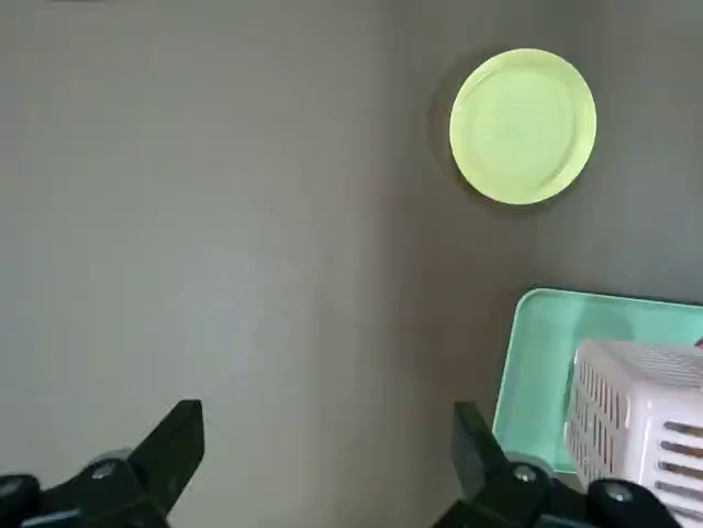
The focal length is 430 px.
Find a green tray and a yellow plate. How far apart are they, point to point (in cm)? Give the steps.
Green tray: at (553, 319), depth ≈ 58.4 cm
Yellow plate: at (523, 112), depth ≈ 53.5 cm
Offset across the image ≈ 27.3 cm
Depth offset = 58.4 − 53.5 = 4.9 cm
Straight-line distance = √(offset across the image² + depth offset²) = √(27.3² + 4.9²) = 27.7 cm
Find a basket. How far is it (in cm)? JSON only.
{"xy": [633, 429], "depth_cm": 33.5}
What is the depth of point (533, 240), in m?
0.567
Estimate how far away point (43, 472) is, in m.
0.590
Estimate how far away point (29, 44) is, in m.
0.502
